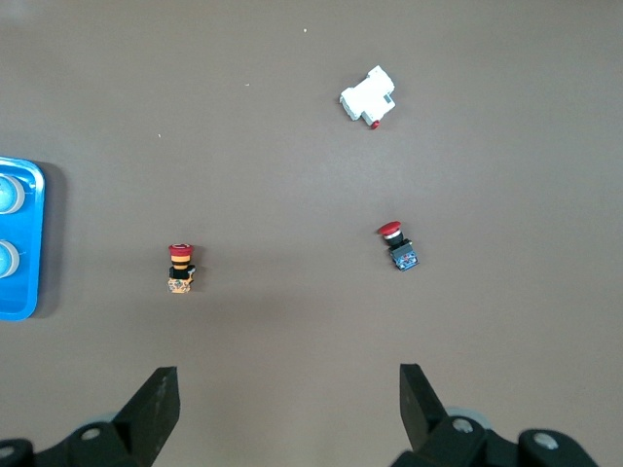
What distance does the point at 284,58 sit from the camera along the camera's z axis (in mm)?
612

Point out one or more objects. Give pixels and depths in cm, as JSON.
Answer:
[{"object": "tray", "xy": [20, 292], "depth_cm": 63.5}]

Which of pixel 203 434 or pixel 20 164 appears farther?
pixel 203 434

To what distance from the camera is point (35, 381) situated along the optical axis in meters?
0.656

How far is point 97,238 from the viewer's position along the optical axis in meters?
0.634

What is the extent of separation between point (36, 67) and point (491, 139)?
0.757 meters

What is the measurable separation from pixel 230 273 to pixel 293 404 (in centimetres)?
25.9

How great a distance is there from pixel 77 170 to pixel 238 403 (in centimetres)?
48.5

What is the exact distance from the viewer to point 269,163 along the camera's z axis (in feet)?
2.060

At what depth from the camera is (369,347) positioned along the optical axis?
26.01 inches

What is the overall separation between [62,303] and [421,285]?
62.1cm

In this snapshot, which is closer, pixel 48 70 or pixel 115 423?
pixel 115 423

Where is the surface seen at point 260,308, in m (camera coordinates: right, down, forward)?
(-0.092, 0.128, 0.651)

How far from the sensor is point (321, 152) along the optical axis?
627mm

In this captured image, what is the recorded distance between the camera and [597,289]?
0.657 metres

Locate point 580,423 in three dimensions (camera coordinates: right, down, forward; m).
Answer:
(0.486, 0.344, 0.680)

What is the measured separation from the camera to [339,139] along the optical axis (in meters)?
0.626

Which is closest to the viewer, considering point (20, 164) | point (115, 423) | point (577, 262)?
point (115, 423)
